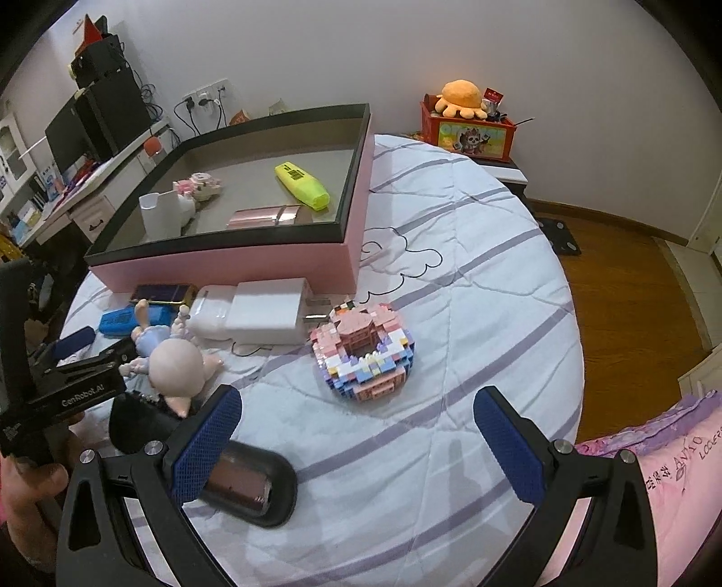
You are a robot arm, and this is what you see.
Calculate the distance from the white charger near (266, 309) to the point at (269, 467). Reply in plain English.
Roughly 9.1cm.
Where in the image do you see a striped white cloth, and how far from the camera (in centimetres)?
(474, 280), 18.0cm
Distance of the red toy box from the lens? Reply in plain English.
The depth is 75.6cm.
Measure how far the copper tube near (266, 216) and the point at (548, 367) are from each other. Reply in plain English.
Straight line: 20.4cm.
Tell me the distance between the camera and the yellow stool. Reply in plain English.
I'd need a view that shows the yellow stool, and this one doesn't.
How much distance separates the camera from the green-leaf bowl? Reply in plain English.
This image doesn't seem to have a green-leaf bowl in it.
